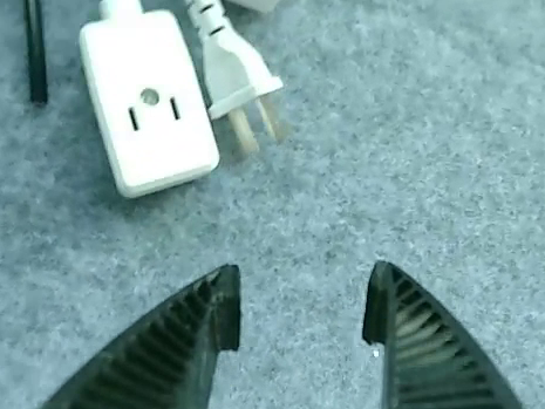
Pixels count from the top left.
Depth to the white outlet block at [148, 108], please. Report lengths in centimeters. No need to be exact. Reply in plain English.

From where the picture was taken, the white outlet block at [148, 108] is about 15 centimeters away.

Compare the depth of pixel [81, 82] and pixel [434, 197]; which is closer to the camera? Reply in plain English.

The nearer to the camera, of pixel [81, 82] and pixel [434, 197], is pixel [81, 82].

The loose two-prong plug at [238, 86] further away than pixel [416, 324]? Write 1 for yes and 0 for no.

1

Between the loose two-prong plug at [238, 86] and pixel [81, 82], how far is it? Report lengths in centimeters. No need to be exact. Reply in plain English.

The 3D distance between pixel [81, 82] and the loose two-prong plug at [238, 86] comes to 5 centimeters.

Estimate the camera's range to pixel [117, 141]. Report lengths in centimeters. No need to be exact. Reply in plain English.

Pixel [117, 141] sits 15 centimeters from the camera.

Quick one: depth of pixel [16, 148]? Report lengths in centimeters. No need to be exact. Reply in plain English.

Pixel [16, 148] appears at a camera distance of 16 centimeters.

